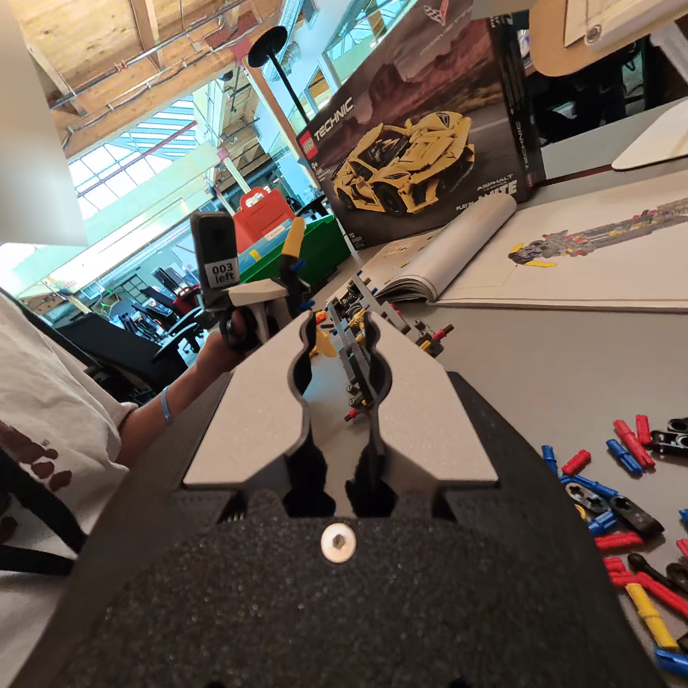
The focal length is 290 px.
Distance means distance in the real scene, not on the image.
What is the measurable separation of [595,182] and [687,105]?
151mm

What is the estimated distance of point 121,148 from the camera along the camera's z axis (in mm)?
4928

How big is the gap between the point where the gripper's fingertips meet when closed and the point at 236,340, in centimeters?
17.7

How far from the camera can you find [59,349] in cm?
33.7

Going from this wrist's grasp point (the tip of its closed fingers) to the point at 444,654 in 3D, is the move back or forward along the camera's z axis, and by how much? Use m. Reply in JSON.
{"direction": "back", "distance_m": 0.114}

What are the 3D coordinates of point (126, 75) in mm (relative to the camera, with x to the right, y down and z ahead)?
(-2794, -3447, 3704)

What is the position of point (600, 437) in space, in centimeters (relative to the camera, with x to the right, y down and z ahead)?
(13.1, 4.8, 14.7)

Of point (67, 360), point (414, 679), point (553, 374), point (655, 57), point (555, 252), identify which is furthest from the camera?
point (655, 57)

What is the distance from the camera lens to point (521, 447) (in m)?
0.070

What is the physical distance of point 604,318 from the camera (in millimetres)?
198

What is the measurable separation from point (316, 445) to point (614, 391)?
8.34 inches

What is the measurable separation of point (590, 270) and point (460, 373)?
0.135m

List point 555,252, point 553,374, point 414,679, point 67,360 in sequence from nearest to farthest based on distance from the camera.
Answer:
point 414,679
point 553,374
point 555,252
point 67,360

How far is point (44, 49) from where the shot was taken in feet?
9.907

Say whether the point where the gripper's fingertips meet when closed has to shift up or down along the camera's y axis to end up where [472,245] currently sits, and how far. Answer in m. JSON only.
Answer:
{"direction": "up", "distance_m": 0.102}

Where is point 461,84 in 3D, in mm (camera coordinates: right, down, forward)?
(145, -321, 357)

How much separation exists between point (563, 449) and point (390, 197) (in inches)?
19.87

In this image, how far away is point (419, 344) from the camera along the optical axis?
0.724 ft

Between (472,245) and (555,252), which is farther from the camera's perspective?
(472,245)

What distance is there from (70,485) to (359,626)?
29.8 cm

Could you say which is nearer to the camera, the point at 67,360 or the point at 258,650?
the point at 258,650

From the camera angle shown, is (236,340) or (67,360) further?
(67,360)

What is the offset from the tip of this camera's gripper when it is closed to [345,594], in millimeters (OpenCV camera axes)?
(1, 53, -108)

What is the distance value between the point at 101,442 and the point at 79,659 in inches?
12.17

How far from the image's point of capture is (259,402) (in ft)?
0.272

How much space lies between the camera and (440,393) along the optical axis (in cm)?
8.6

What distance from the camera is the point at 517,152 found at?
368 millimetres
